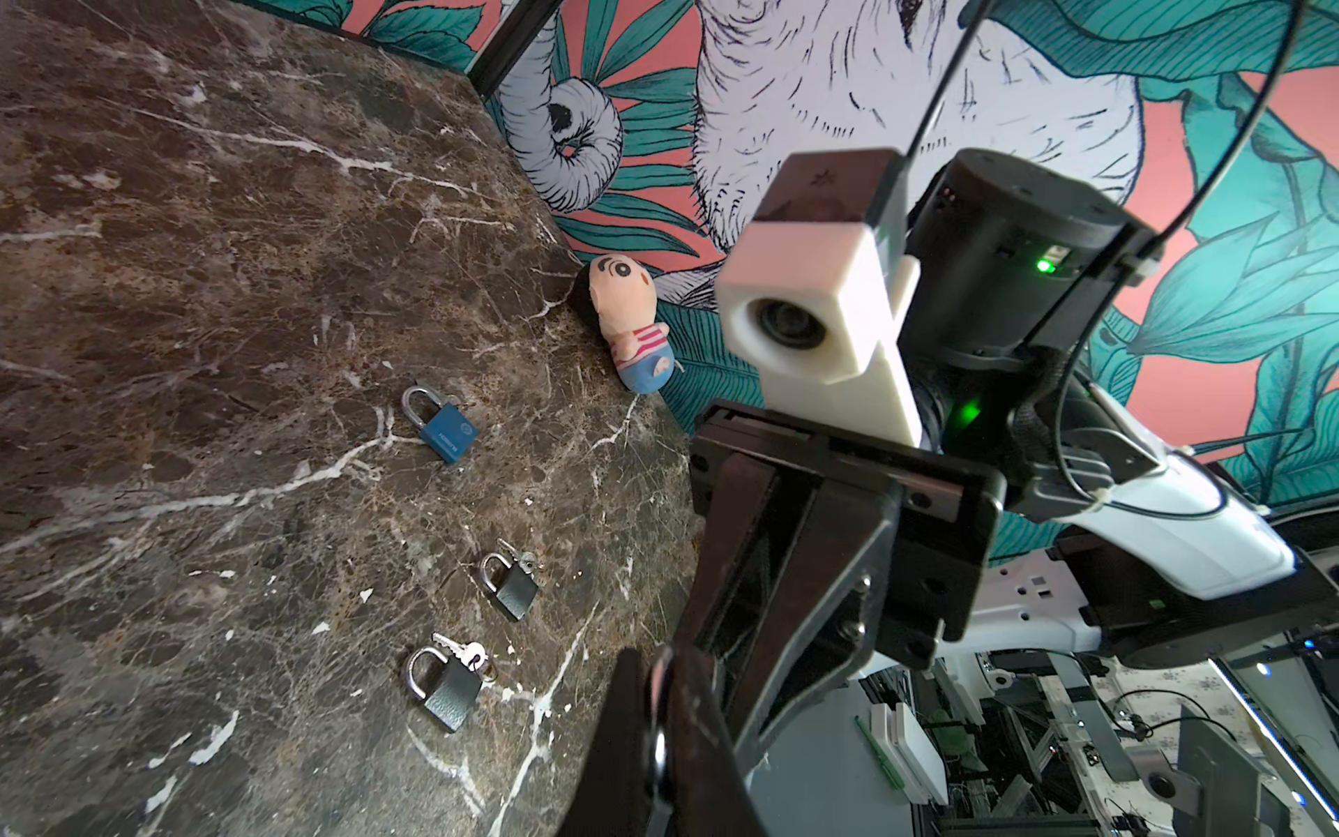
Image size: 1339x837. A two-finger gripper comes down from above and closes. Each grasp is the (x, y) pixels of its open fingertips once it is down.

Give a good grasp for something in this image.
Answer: [[481, 609], [523, 558]]

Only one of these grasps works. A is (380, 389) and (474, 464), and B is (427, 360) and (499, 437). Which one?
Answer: A

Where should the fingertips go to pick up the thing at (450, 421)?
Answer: [[409, 446], [456, 401]]

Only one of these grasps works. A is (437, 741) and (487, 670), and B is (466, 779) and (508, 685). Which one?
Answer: A

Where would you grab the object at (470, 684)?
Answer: [[408, 728], [464, 641]]

